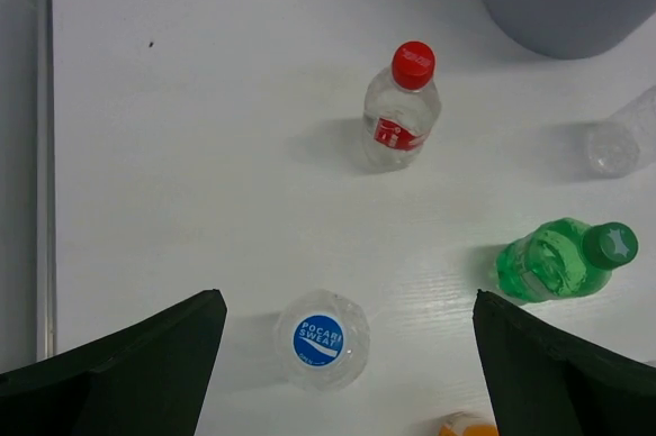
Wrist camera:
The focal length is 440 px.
The side of the image the green bottle at (x=568, y=259) must move toward to reach the red-capped bottle at (x=401, y=115) is the left.
Considering only the image's vertical axis, the way the green bottle at (x=568, y=259) lies from the red-capped bottle at (x=401, y=115) is down.
